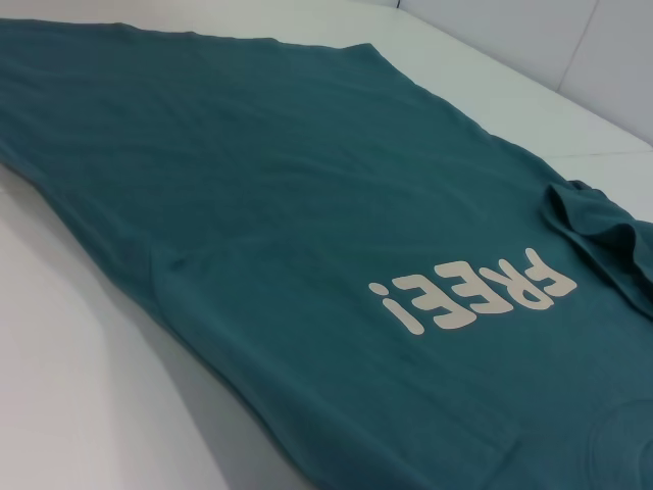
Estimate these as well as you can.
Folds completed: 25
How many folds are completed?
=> 25 folds
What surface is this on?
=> A plain white surface
Is the surface at 332,167 more in the foreground than the surface at 505,128? Yes or no?
=> yes
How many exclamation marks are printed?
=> There is one exclamation mark.
If I'm looking through this camera, how far away is the surface at 327,458 in cm? Leave out the unit.
=> 26.8
The surface at 380,219 and the surface at 146,229: which is further from the camera?
=> surface at 380,219
Let me know the depth of the shirt at 255,204. (Unit: cm) Leave out the unit.
=> 44.0
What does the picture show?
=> A teal garment with pale "FREE!" lettering is spread out on a white surface.
